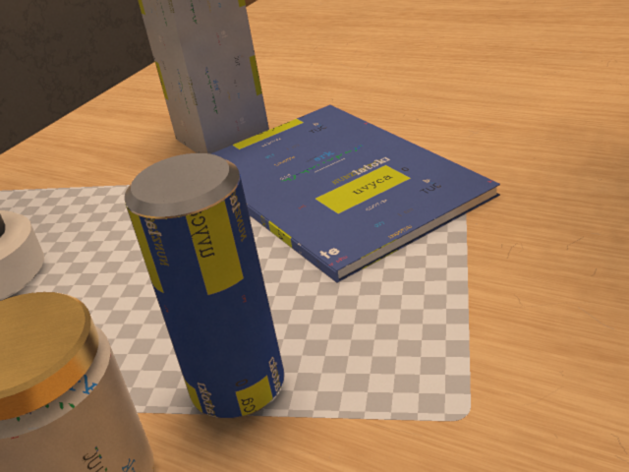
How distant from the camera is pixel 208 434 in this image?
0.375m

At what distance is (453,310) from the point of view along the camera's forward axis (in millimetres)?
428

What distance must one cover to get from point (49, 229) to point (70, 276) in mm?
78

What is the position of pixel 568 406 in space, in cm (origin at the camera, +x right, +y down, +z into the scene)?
(12.6, 8.4, 35.7)

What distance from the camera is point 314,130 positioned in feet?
2.078

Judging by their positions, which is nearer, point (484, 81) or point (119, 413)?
point (119, 413)

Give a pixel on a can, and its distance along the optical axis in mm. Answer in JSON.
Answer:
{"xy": [208, 281], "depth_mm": 327}

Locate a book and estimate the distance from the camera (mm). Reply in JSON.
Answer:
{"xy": [350, 189], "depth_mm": 541}

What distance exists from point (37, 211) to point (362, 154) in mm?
273

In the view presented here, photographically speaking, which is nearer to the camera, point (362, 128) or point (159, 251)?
point (159, 251)

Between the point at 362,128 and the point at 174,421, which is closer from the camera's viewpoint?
the point at 174,421

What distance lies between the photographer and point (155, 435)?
0.380 m

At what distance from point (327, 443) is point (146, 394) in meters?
0.111

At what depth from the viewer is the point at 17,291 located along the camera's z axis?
50.6 cm

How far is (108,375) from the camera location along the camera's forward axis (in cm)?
31.1

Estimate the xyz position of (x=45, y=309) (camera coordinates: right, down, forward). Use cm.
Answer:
(-11.8, 3.2, 31.7)

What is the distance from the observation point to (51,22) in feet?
3.428

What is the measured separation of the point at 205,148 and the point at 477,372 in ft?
1.099

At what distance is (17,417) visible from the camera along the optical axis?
0.936 feet
